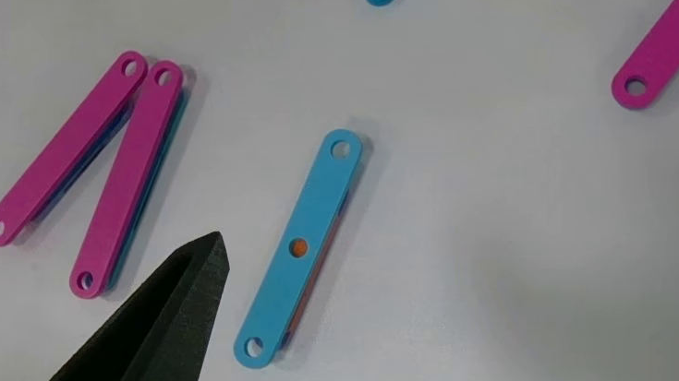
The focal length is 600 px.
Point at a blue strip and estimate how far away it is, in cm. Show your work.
Position in the image: (332, 172)
Edge pixels: (249, 367), (352, 132)
Size in pixels = √((352 − 249)² + (367 − 132)²) = 257 px
Physical size ≈ 11.8 cm
Distance = focal length × physical size / size in pixels = 600 × 11.8 / 257 = 27.5 cm
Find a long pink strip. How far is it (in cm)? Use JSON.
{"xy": [44, 176], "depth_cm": 31.7}
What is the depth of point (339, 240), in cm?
28.8
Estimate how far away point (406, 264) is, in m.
0.279
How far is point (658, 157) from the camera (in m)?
0.262
